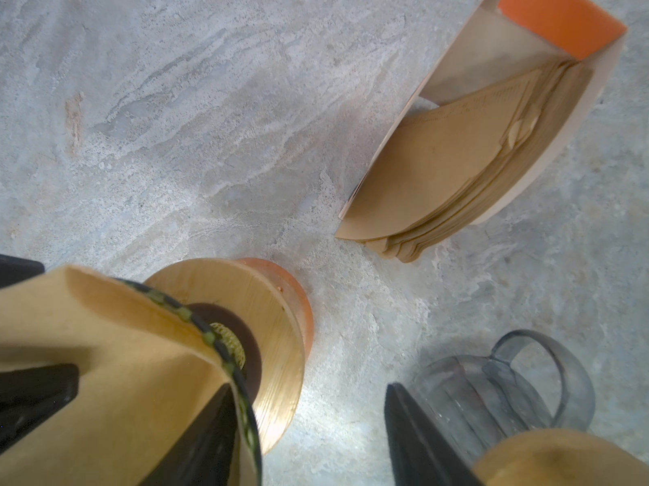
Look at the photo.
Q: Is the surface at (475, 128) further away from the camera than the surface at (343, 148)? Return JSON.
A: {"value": false}
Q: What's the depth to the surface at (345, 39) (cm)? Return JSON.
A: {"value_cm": 23.5}
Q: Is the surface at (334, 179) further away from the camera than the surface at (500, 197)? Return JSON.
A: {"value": true}
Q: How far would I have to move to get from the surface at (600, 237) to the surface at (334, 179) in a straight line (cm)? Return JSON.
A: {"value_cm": 21.4}
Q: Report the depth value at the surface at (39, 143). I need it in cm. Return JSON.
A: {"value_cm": 24.5}
